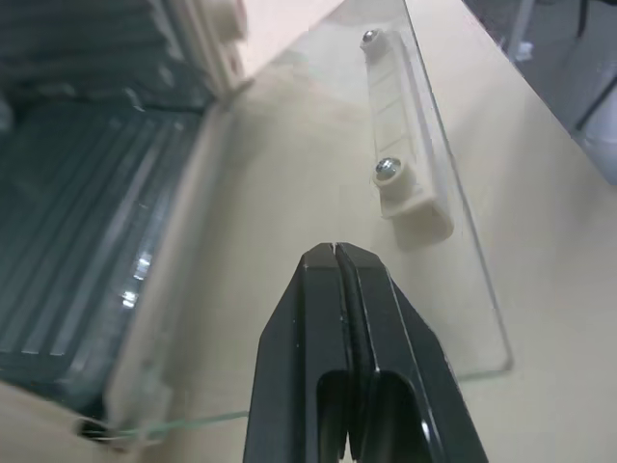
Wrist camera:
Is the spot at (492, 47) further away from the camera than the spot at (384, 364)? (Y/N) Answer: Y
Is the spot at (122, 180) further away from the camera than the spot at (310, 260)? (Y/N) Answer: Y
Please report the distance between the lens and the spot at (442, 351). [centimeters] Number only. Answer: 6
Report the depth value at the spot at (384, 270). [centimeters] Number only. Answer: 8
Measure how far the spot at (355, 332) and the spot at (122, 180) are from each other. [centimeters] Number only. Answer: 24
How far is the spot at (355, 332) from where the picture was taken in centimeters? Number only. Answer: 6
